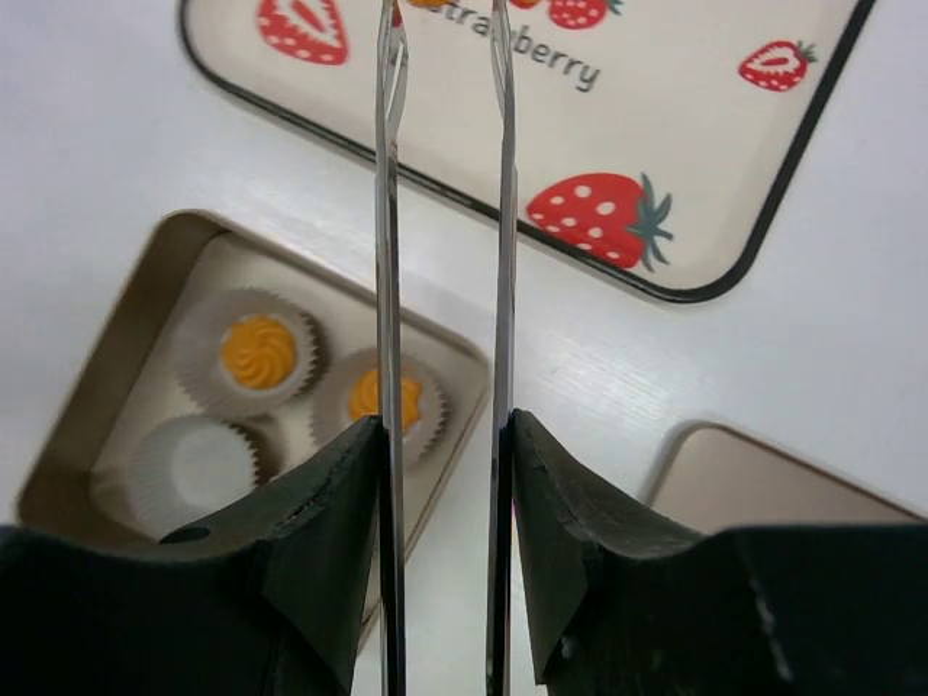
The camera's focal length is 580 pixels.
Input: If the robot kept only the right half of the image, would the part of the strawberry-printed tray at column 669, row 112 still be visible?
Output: yes
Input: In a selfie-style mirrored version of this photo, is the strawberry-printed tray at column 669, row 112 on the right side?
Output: no
